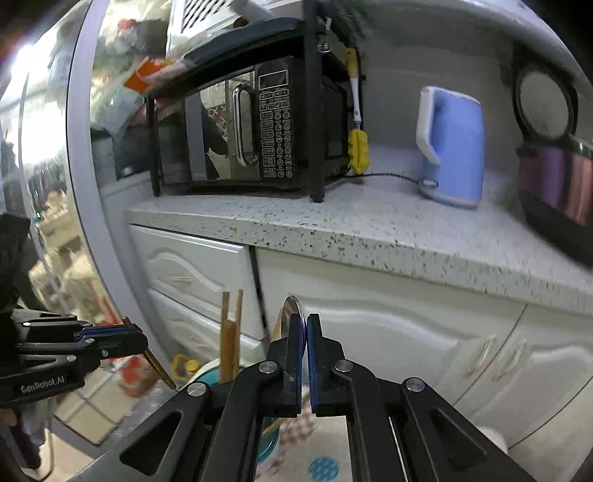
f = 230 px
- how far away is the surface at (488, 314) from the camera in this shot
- 23.2 centimeters
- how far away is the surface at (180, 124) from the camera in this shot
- 42.1 centimeters
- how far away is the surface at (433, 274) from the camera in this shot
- 23.3 centimeters
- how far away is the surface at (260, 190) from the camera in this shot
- 48.0 centimeters
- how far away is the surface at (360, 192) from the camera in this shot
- 44.9 centimeters
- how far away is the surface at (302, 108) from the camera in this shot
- 30.4 centimeters
